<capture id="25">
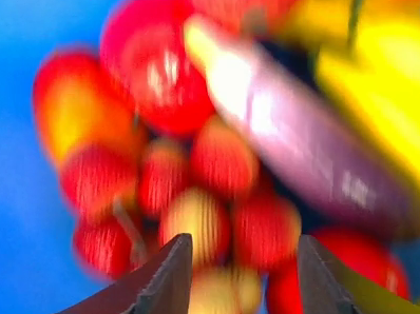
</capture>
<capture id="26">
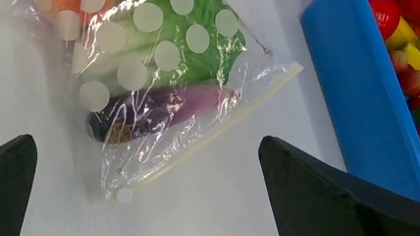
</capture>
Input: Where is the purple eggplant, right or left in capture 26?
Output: Left.
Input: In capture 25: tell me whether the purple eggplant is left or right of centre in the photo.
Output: Right.
